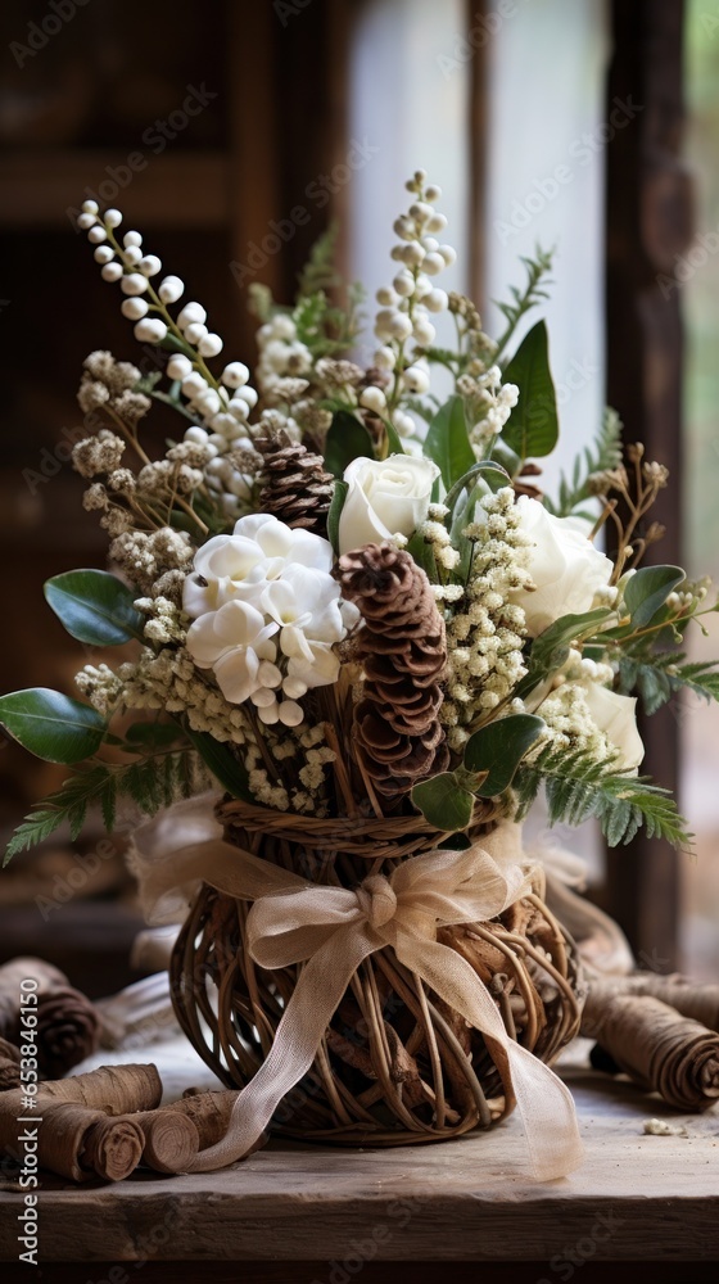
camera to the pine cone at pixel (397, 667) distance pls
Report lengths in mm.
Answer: Approximately 796 mm
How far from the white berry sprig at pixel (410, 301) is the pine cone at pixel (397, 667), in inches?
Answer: Approximately 8.2 in
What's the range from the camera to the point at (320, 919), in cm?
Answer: Approximately 85.6 cm
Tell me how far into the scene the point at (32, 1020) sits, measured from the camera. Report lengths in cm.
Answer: Approximately 99.4 cm
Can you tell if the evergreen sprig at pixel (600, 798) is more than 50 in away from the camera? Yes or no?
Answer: No
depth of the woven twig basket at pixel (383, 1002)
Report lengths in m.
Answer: Approximately 0.872 m
